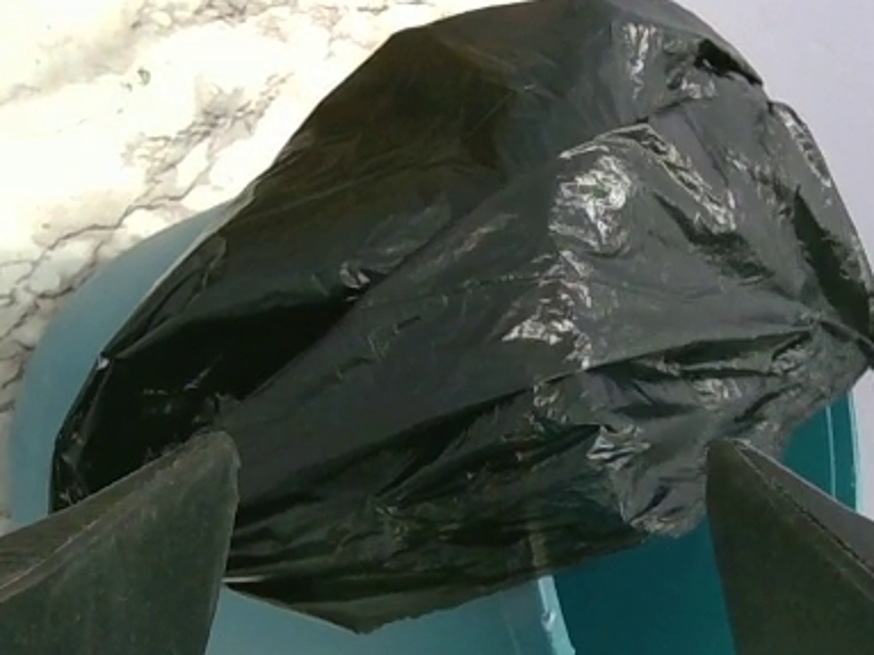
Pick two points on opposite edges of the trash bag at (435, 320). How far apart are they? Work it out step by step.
Actual size ≈ 11.8 cm
Edge pixels: (281, 155), (642, 542)
Apparent size = √((642 − 281)² + (542 − 155)²) = 529 px
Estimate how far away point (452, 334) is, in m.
0.169
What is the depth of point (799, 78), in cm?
74.8
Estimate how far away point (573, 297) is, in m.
0.178
